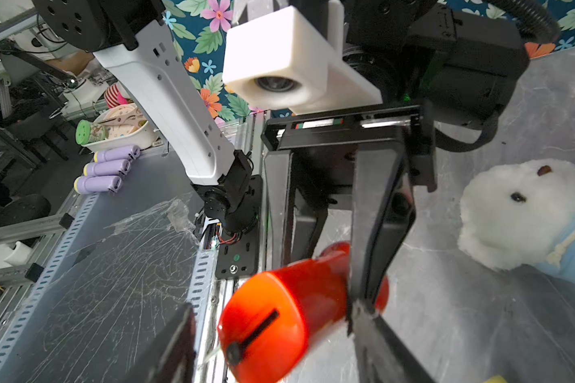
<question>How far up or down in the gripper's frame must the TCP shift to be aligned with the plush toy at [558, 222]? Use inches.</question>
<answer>Go 3.3 inches down.</answer>
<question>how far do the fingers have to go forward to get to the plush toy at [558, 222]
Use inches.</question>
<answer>Close to 6.1 inches.</answer>
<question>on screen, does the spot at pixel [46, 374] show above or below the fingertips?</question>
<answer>In the camera image, the spot at pixel [46, 374] is below the fingertips.</answer>
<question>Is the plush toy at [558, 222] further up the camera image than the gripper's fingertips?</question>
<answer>Yes.</answer>
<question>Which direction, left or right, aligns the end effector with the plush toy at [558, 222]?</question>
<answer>Right, that's it.</answer>
